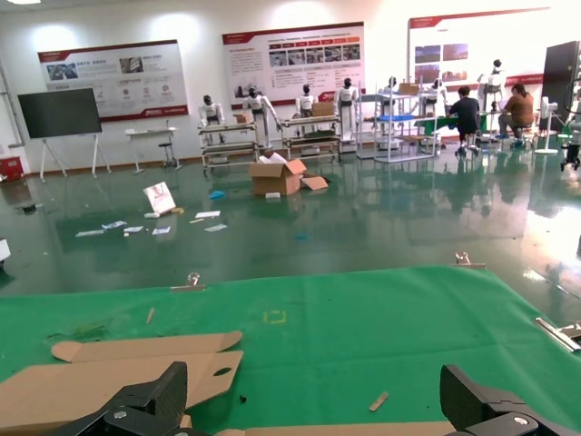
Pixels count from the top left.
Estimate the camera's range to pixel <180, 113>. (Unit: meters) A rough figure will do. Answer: 6.65 meters
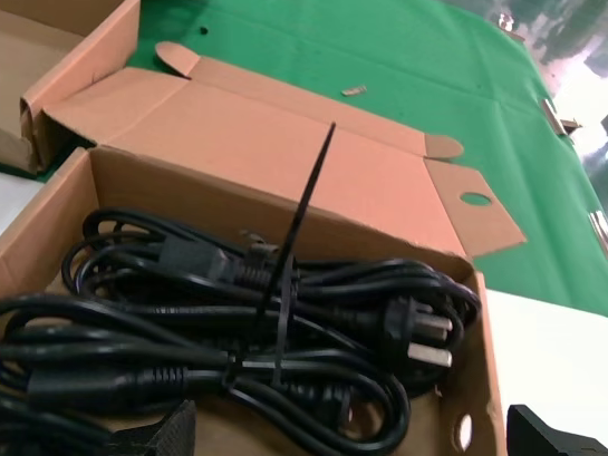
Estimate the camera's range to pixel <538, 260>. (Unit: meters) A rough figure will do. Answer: 0.39 meters
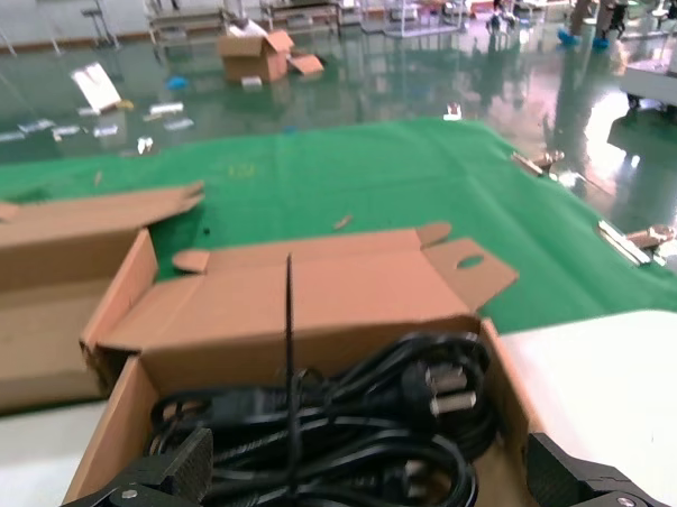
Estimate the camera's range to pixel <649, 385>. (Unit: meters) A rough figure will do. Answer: 0.31 meters
